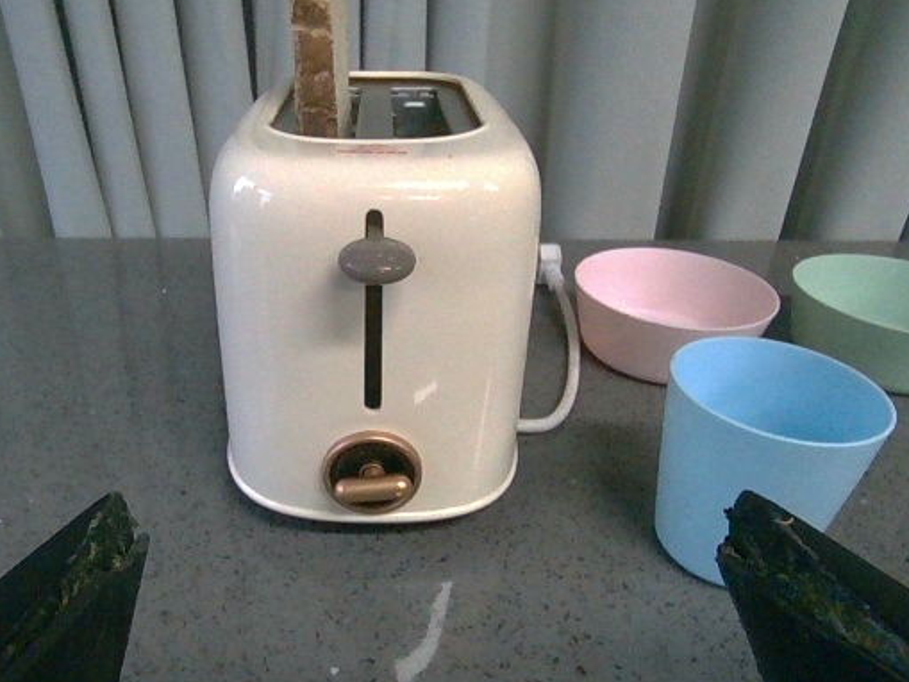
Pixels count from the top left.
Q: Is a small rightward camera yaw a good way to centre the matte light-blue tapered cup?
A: yes
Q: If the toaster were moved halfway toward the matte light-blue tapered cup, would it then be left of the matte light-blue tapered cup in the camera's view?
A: yes
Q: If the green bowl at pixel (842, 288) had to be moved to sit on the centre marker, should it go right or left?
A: left
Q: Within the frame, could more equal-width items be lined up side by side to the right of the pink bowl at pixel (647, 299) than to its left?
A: no
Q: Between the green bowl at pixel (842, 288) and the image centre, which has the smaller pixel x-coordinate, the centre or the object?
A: the centre
